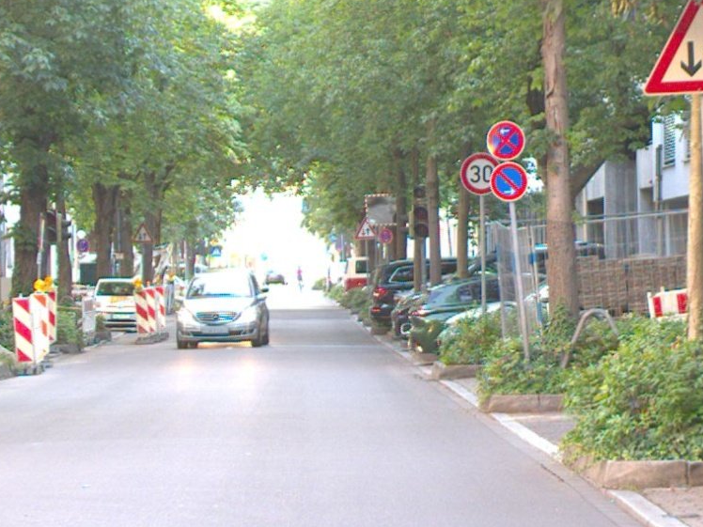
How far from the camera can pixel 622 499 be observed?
68.0ft

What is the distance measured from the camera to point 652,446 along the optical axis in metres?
21.7

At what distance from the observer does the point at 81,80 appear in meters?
56.6

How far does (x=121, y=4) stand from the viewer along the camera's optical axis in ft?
187

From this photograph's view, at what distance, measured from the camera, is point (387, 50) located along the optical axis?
5410 centimetres

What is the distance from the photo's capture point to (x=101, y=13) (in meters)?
56.8

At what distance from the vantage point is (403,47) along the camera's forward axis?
5450 cm

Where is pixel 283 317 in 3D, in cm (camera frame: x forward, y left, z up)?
(6758, 143, -112)

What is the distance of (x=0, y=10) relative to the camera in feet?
194

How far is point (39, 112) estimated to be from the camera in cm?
6118
